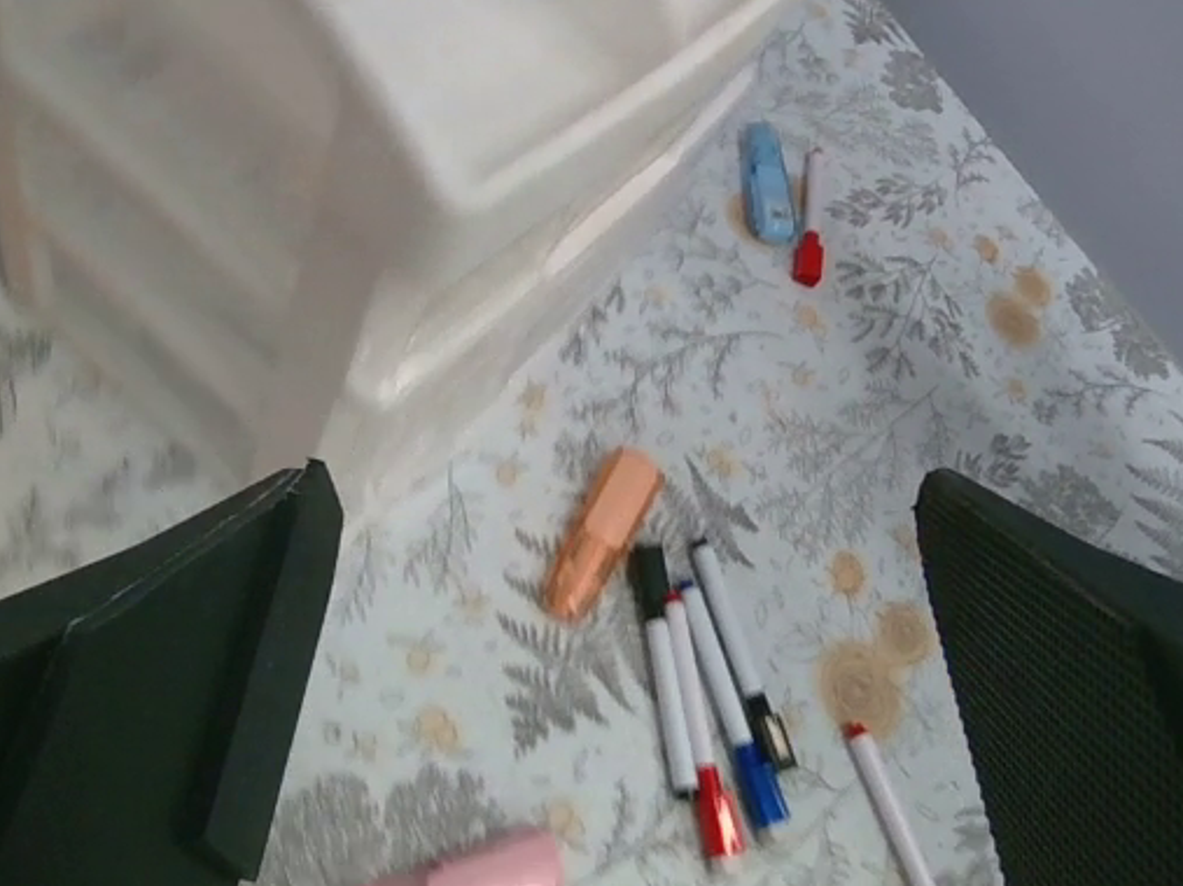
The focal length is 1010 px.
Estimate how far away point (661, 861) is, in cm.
38.5
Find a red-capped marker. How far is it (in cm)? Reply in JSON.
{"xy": [813, 166], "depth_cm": 62.3}
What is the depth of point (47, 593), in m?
0.095
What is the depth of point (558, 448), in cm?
45.6
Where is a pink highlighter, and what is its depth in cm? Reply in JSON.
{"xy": [530, 854], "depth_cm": 35.5}
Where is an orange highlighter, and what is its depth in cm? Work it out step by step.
Location: (626, 483)
Edge pixels: (556, 617), (642, 455)
Apparent size = √((642 - 556)² + (617 - 455)²) = 183 px
True size ≈ 8.3 cm
Depth = focal length · true size / apparent size = 1010 · 8.3 / 183 = 45.8 cm
